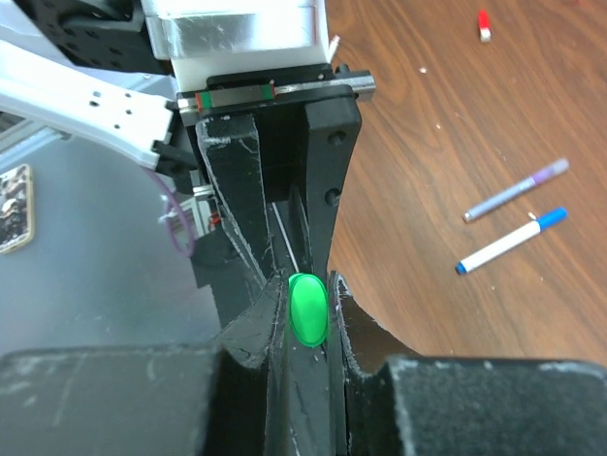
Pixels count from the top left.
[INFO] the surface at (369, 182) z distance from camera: 46.9 centimeters
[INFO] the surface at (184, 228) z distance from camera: 52.4 centimeters
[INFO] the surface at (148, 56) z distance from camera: 21.1 centimeters
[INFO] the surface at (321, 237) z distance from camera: 18.5 centimeters
